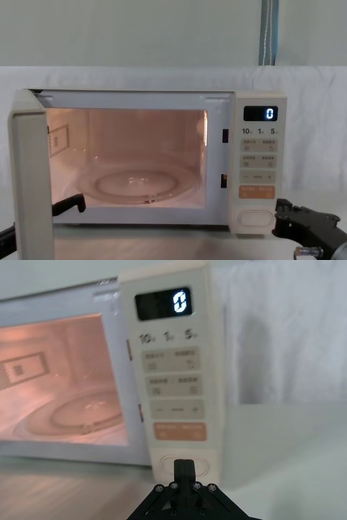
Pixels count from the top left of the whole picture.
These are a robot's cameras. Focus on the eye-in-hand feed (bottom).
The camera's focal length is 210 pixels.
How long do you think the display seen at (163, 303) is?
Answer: Roughly 5.0 centimeters.
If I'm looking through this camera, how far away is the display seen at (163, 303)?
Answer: Its depth is about 18.9 centimeters.
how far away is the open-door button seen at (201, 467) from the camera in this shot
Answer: The camera is 24.2 centimeters from the open-door button seen at (201, 467).
